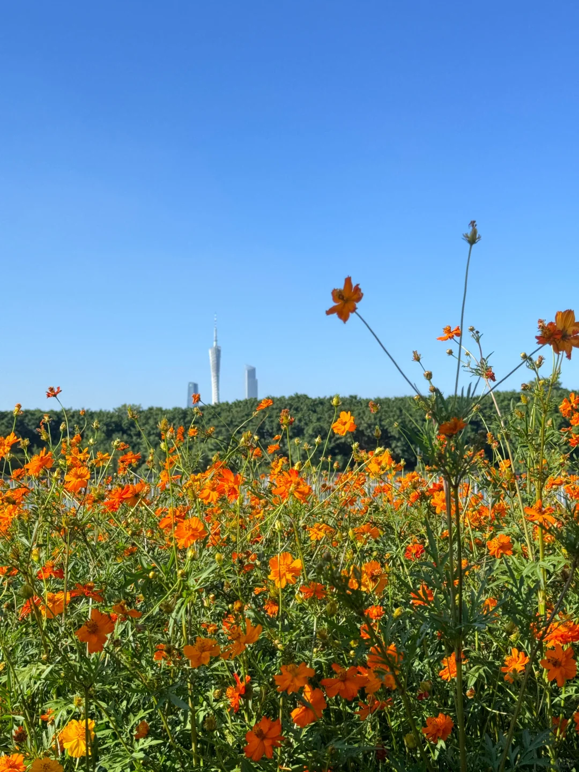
### Depth to the orange cosmos flower near 346,299, please.
a: 1.04 m b: 1.97 m
a

### What's the distance from my viewpoint to the orange flower near 263,739?
a: 1.02 m b: 2.14 m
a

### Say whether the thin stem near 461,323 is located less than 0.63 m from the camera that shot this.
a: Yes b: No
b

